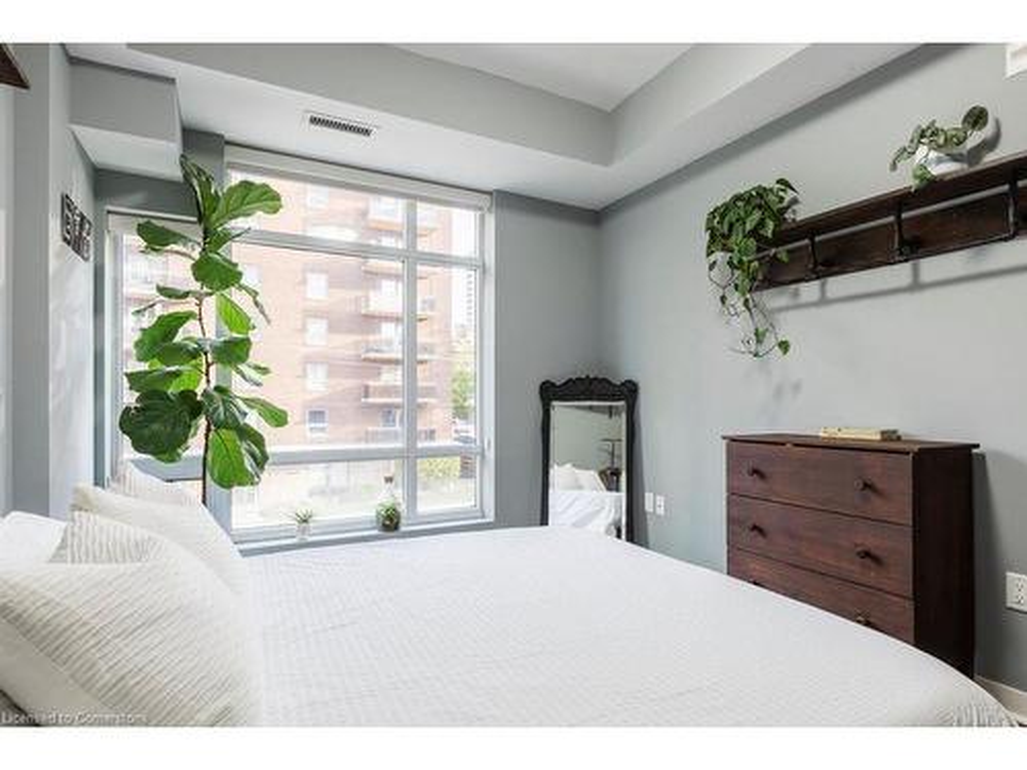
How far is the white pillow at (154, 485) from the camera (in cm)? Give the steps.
Edges: (117, 469), (200, 504)
Actual span ≈ 24.2 cm
Span in pixels = √((200 − 117)² + (504 − 469)²) = 90 px
Focal length ≈ 600 px
Distance from the camera = focal length × actual span ÷ span in pixels = 600 × 24.2 ÷ 90 = 161.3 cm
